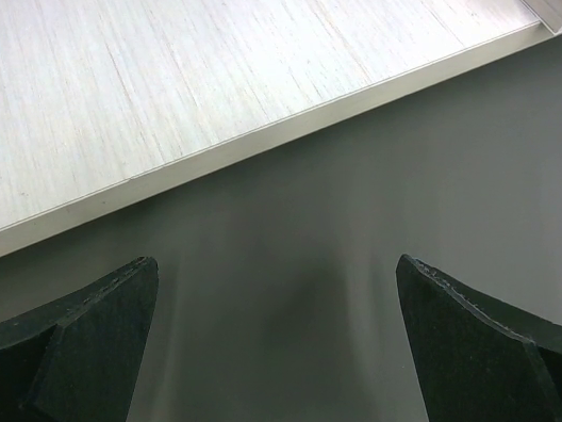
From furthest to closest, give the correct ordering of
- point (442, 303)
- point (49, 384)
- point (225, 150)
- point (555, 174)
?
point (555, 174), point (225, 150), point (442, 303), point (49, 384)

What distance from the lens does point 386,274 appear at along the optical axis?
190 millimetres

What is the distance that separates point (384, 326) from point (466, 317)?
0.090 meters

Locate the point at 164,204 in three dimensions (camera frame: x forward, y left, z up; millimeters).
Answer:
(204, 58, 3)

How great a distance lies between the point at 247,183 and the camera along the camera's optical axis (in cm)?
20.9

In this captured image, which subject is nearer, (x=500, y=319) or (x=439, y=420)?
(x=500, y=319)

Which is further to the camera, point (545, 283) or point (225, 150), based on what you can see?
point (545, 283)

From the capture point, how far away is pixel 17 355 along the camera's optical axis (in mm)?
70

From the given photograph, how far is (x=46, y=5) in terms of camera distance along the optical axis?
0.559ft

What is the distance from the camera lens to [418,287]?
127 mm

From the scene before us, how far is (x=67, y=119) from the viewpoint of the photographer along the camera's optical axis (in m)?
0.147

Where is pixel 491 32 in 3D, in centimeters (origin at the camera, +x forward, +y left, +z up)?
(16.4, -8.3, 7.0)

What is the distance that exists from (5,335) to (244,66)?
0.117 meters

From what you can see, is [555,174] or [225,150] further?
[555,174]

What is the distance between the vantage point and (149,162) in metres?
0.140

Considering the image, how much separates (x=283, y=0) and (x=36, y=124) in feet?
0.352

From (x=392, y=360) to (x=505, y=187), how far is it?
105 millimetres

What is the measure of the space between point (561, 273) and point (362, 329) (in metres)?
0.097

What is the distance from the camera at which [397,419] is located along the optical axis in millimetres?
166

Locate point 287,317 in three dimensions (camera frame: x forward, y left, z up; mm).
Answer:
(182, -3, -46)

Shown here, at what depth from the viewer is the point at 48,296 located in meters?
0.185

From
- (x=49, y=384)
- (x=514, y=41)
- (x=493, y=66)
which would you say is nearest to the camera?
(x=49, y=384)

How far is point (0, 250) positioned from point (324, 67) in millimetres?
132
